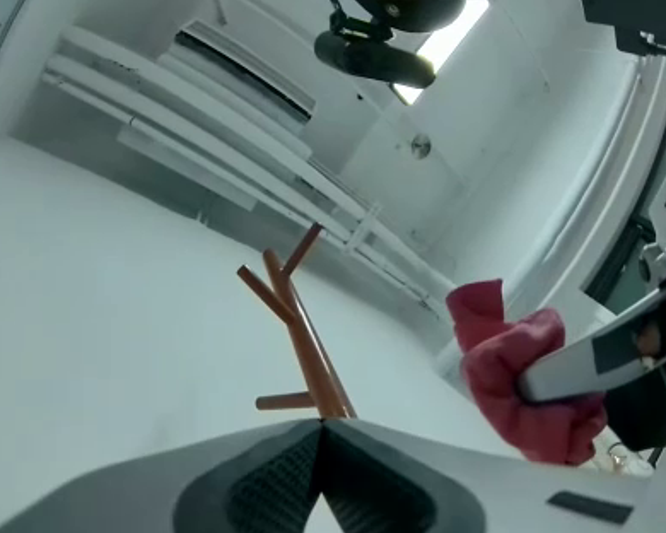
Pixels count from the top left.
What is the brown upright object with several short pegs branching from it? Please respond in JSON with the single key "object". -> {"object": "wooden rack with pegs"}
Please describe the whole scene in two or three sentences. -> The camera looks up from between the dark, textured fingertips of a gripper towards the white walls and ceiling of a room, where a lit lamp and white pipes or rails are visible. A brown wooden rack with pegs rises in the middle, and on the right a second gripper holds a crumpled red cloth. Parts of dark equipment appear along the top edge.
Nearer to camera: the cloth near x=514, y=368, or the spot at pixel x=205, y=470? -> spot at pixel x=205, y=470
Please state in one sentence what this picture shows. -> The picture shows an upward view of a white room from a gripper-mounted camera, with a brown wooden rack standing near the wall and another gripper holding a red cloth.
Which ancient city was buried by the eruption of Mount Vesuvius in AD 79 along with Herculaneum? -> Pompeii
